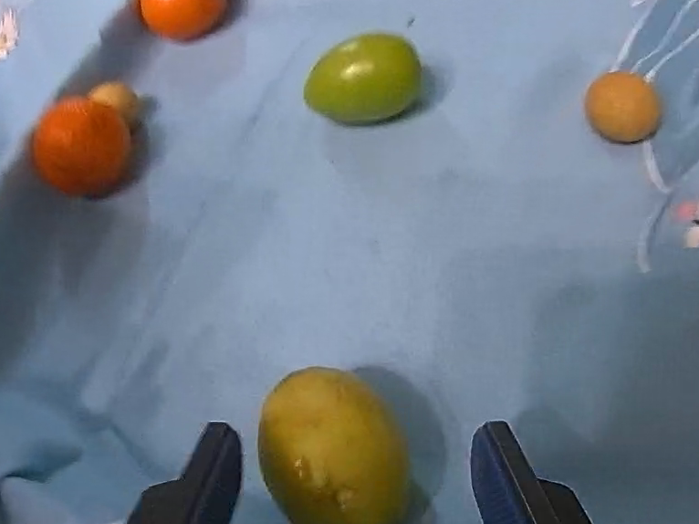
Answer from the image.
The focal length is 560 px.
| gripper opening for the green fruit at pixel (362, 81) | 4.2 cm |
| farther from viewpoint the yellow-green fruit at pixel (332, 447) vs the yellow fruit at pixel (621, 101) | the yellow fruit |
